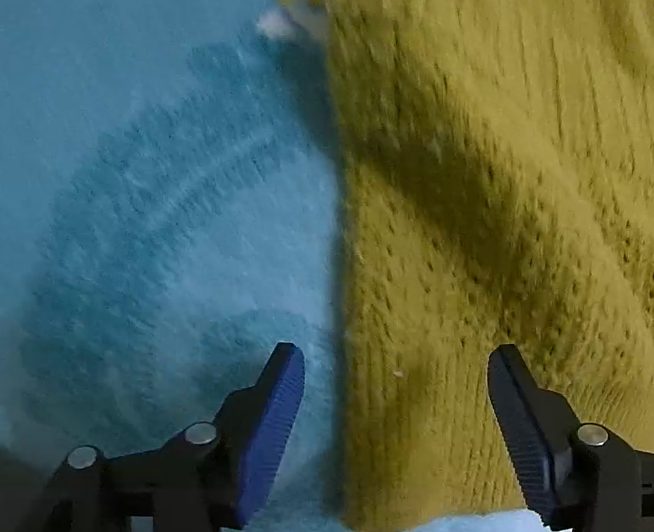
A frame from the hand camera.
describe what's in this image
A mustard-yellow knit fabric lies on a soft blue patterned cloth, with two black gripper fingers reaching in from the bottom.

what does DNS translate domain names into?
IP addresses

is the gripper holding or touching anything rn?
The fingers are open with nothing gripped between them, though I can't tell if one is touching the fabric.

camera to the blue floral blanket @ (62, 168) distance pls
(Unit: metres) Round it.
about 0.14 metres

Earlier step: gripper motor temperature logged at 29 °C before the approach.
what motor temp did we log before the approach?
29 °C

